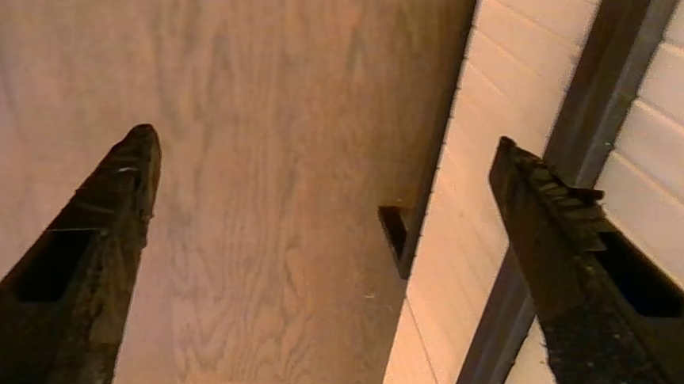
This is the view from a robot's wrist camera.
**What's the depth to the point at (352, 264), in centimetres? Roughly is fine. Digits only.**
60

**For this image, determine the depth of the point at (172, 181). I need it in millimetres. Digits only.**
495

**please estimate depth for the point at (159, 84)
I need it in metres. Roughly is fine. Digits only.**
0.44

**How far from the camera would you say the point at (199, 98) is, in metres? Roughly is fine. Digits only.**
0.46

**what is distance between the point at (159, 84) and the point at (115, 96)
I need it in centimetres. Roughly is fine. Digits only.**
4

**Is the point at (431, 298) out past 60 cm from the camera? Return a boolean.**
false

